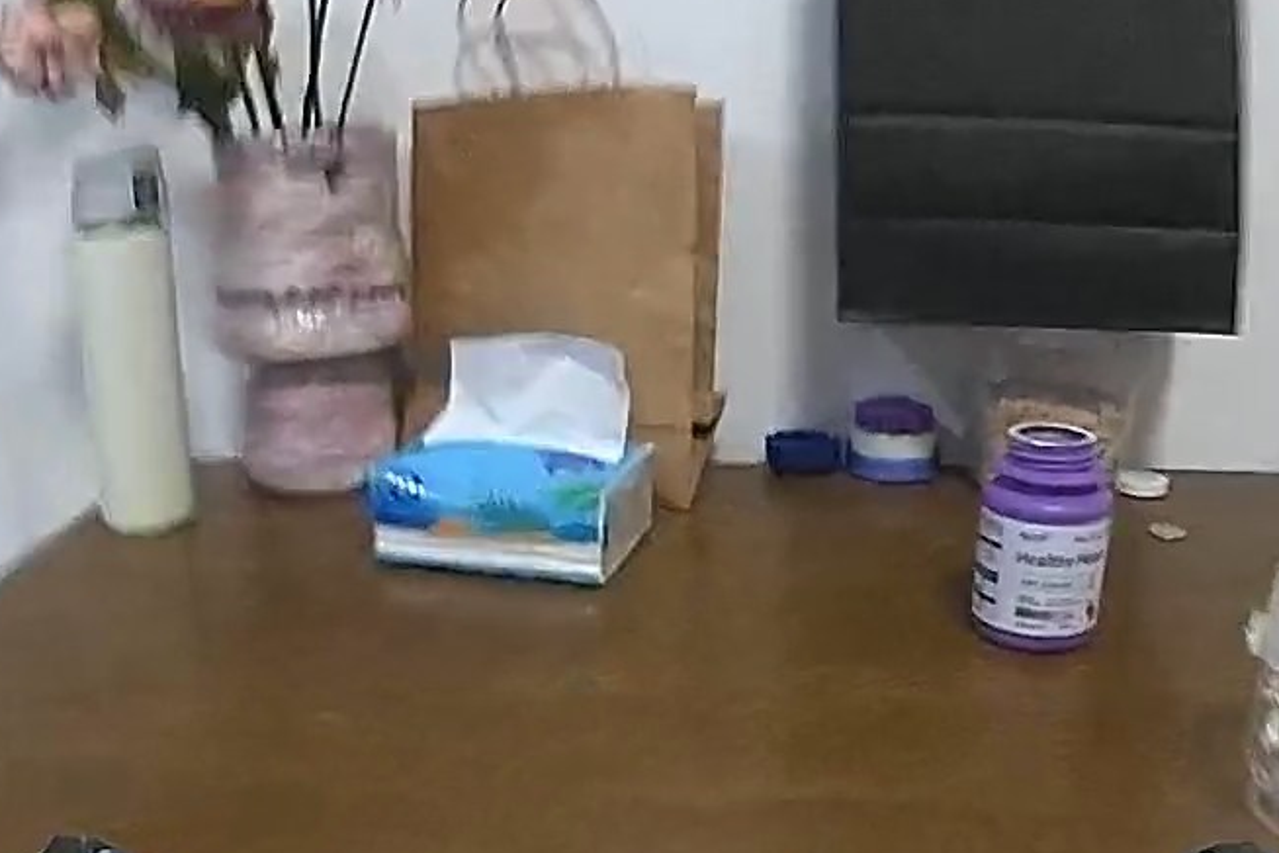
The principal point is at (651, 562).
> Using a camera-centered coordinate system with x right, y down, z forward, where is the purple jar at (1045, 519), in inches?
(7.1, 0.4, 21.1)
